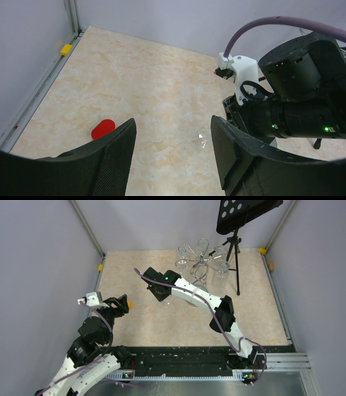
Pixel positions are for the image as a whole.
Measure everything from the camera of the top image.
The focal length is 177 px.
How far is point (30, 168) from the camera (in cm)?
4.4
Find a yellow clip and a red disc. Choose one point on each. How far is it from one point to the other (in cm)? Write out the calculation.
Yellow clip: pixel (65, 49), depth ~ 63.4 cm
Red disc: pixel (102, 127), depth ~ 42.8 cm
Gap across the image ~ 33.4 cm
Depth gap = 63.4 - 42.8 = 20.6 cm
Straight-line distance = sqrt(gap across the image**2 + depth gap**2) = sqrt(33.4**2 + 20.6**2) = 39.2 cm
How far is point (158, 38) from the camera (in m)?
0.744
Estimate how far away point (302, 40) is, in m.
0.178
